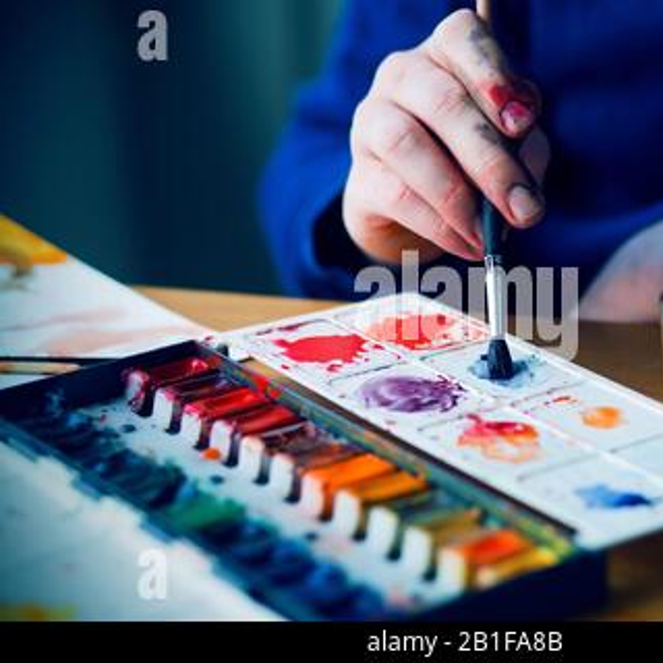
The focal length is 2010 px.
est. distance the watercolor palette @ [537, 423] to the paint pan row @ [332, 479]: 8.9 cm
camera range gap the point at [531, 23] over the watercolor palette @ [537, 423]: 36.1 cm
closer to camera (the point at [38, 340] vs the point at [69, 427]): the point at [69, 427]
farther from viewpoint the point at [442, 228] vs the paint pan row @ [332, 479]: the point at [442, 228]
